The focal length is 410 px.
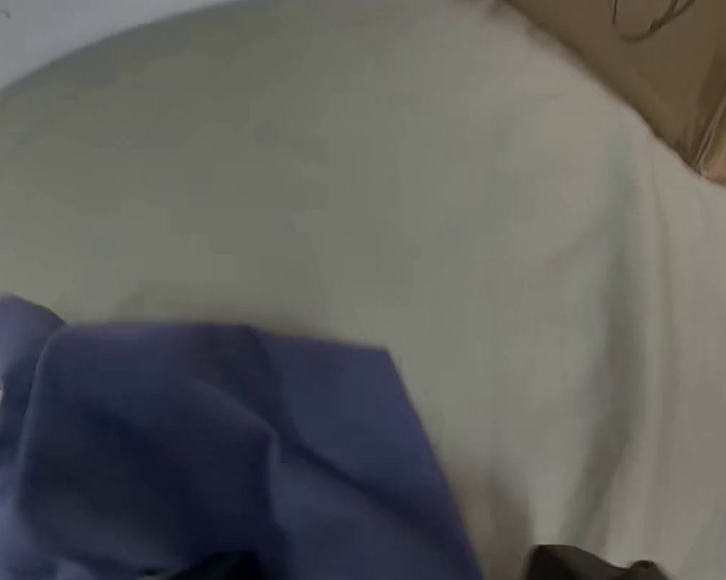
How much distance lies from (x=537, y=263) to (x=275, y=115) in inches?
7.43

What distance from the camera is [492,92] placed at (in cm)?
27.2

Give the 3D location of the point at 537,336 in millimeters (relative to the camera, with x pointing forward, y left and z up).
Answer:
(139, -63, -15)

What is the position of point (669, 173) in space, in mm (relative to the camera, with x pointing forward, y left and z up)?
(219, -199, 88)

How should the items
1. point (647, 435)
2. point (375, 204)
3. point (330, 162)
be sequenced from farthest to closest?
point (330, 162)
point (375, 204)
point (647, 435)

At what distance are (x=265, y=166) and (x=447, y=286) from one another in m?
0.122

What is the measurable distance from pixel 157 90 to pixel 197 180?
183mm

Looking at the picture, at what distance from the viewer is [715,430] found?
0.110 meters

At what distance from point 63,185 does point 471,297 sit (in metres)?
0.272

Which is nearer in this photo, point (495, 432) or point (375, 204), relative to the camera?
point (495, 432)

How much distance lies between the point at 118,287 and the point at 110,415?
74mm

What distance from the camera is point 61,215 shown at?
21.1 cm

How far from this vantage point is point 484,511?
0.101 metres

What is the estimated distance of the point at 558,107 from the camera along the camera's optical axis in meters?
0.264

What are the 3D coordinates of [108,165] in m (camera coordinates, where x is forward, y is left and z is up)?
(0.239, 0.169, 0.090)

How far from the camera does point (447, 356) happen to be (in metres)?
0.135

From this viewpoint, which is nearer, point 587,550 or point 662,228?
point 587,550

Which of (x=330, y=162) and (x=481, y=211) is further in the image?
(x=330, y=162)

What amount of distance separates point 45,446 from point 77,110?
373 millimetres

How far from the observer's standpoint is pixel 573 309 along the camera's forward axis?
5.77 inches

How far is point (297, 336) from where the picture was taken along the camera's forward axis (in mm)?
143

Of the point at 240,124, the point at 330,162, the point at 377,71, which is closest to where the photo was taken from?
the point at 330,162

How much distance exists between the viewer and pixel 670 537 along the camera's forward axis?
0.088 meters
